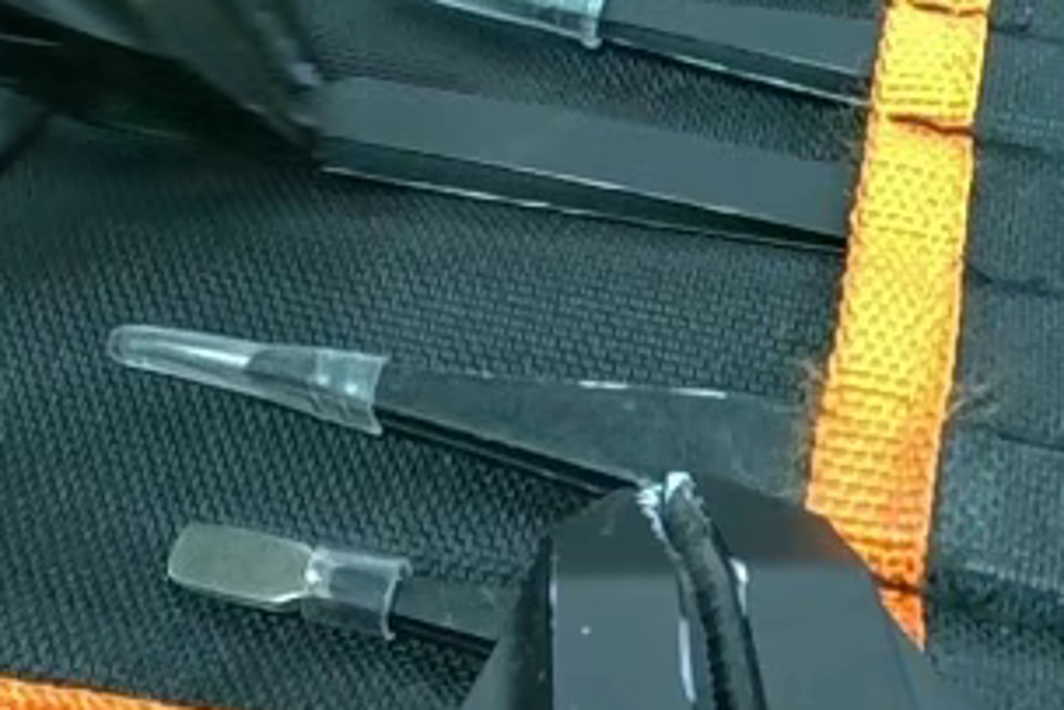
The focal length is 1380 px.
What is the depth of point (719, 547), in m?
0.085
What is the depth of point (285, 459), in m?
0.117
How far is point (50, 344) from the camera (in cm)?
12.4
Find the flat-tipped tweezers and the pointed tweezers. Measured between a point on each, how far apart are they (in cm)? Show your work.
Flat-tipped tweezers: pixel (295, 571), depth ≈ 11.0 cm
Pointed tweezers: pixel (358, 393), depth ≈ 11.8 cm
Offset in the image plane ≈ 1.5 cm
Depth offset = 11.8 − 11.0 = 0.8 cm
Distance = √(offset in the image plane² + depth offset²) = √(1.5² + 0.8²) = 1.7 cm
